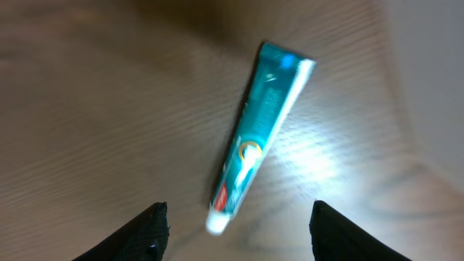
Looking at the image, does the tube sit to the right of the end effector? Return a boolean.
true

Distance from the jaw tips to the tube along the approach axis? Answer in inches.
about 2.7 in

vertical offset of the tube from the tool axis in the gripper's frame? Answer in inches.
1.7 in up

